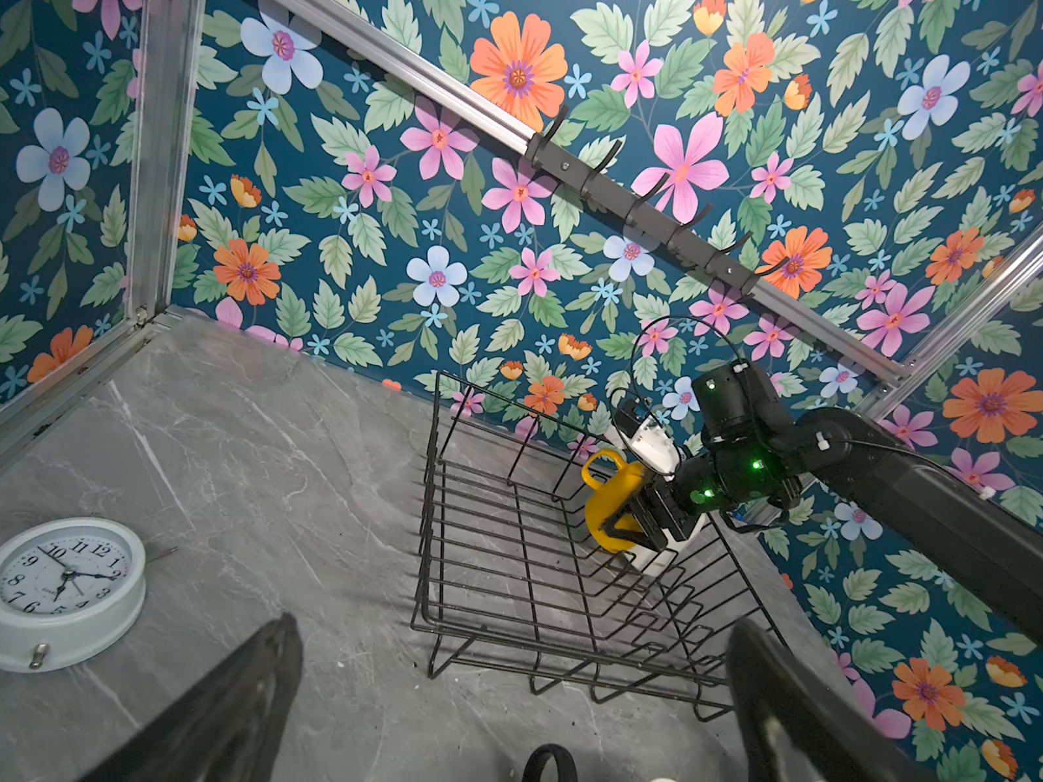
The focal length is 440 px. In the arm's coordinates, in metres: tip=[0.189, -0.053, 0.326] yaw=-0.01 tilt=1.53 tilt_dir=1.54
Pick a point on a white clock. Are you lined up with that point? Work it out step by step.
White clock: pixel (58, 588)
Where the gripper would land if lowered vertically: below the picture
Offset right in the picture ≈ -0.194 m
Offset up in the picture ≈ 0.143 m
Picture right, in the arm's axes = (cos(yaw), sin(yaw)) = (cos(-0.01), sin(-0.01)) = (1.000, -0.010)
Picture up, in the arm's axes = (-sin(yaw), cos(yaw)) = (0.010, 1.000)
Move = offset right × picture right + offset up × picture up = -0.194 × (1.000, -0.010) + 0.143 × (0.010, 1.000) = (-0.193, 0.145) m
Target = tip + move = (0.189, -0.053) + (-0.193, 0.145) = (-0.004, 0.092) m
Distance to move = √((-0.193)² + 0.145²) = 0.241 m
Lined up (within 0.02 m)? 0.241 ≥ 0.02, so no
